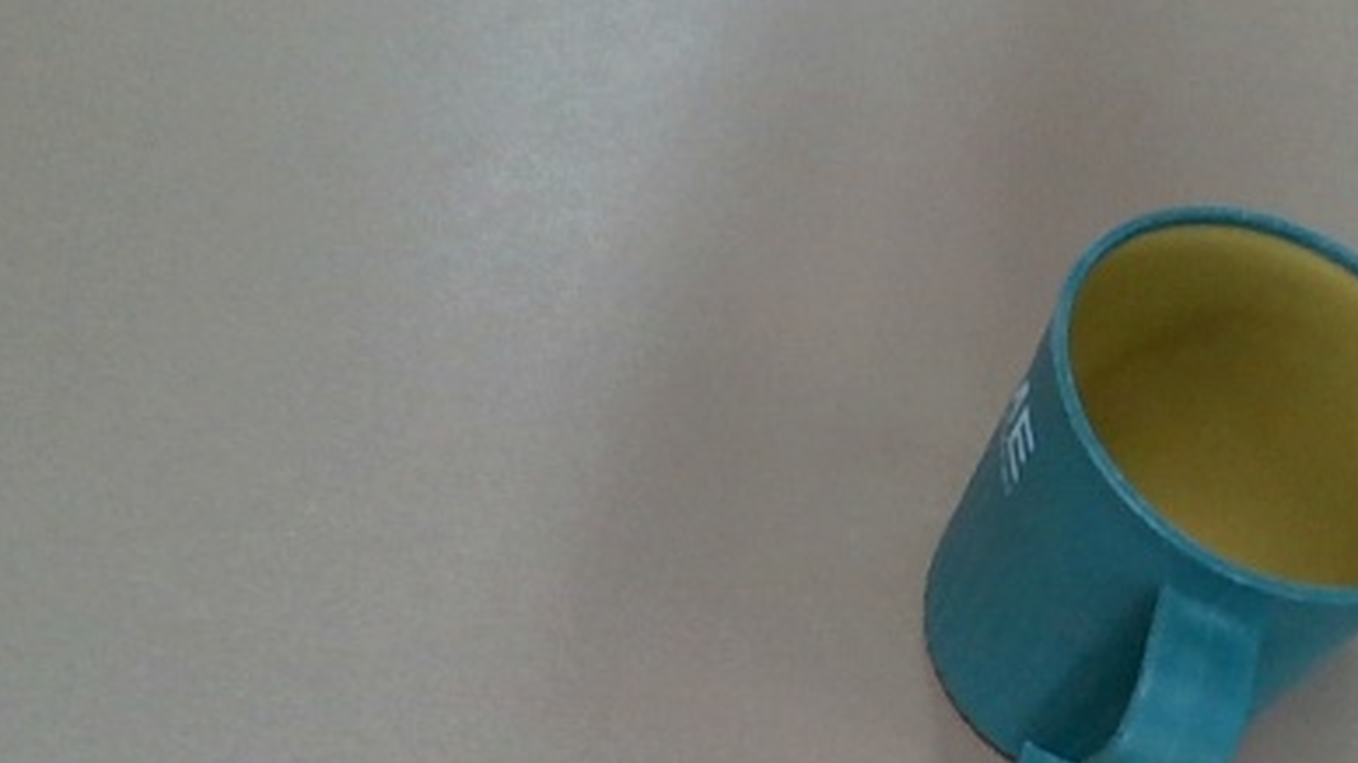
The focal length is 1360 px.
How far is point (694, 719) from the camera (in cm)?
27.4
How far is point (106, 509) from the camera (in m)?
0.269
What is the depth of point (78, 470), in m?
0.271
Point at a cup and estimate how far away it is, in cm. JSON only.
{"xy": [1240, 453], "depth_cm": 29.0}
